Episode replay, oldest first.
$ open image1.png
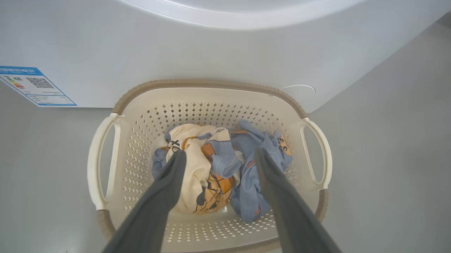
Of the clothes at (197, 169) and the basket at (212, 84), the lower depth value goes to the clothes.
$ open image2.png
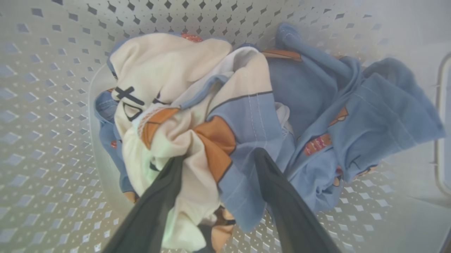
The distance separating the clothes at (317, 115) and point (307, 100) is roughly 0.5 inches.
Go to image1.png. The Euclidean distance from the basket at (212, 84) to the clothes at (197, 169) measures 5.1 inches.
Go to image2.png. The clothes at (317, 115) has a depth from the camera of 5.1 inches.
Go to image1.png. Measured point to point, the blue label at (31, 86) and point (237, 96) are 12.0 inches apart.
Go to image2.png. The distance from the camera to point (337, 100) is 4.6 inches.
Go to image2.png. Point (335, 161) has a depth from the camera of 4.5 inches.
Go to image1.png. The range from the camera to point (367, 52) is 9.7 inches.
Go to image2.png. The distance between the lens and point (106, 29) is 4.2 inches.
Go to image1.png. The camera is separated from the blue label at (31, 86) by 9.4 inches.
